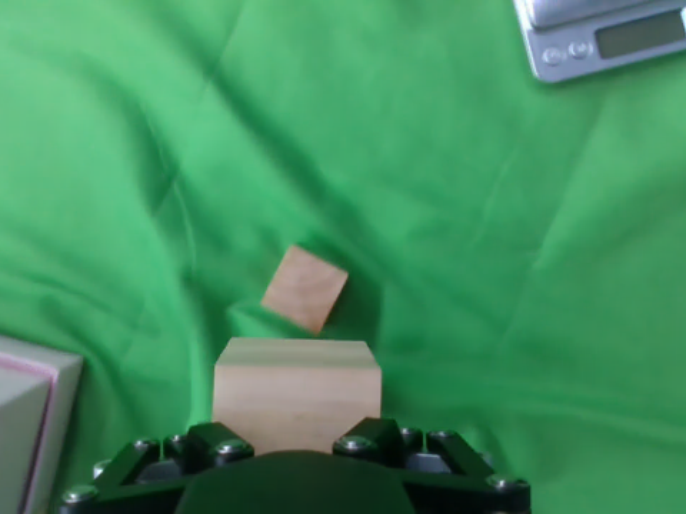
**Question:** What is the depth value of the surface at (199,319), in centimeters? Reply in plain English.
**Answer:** The surface at (199,319) appears at a camera distance of 31.3 cm.

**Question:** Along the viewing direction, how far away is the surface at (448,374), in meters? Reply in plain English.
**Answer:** The camera sees the surface at (448,374) at a depth of 0.322 m.

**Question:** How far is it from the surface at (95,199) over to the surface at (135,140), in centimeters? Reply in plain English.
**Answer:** As the crow flies, the surface at (95,199) to the surface at (135,140) is 3.6 cm.

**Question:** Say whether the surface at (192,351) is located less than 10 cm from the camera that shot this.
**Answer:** nope

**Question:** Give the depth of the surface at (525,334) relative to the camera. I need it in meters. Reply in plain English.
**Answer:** Relative to the camera, the surface at (525,334) sits at a depth of 0.322 m.

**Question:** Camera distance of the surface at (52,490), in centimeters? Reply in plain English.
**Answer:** The distance between the lens and the surface at (52,490) is 31.8 cm.

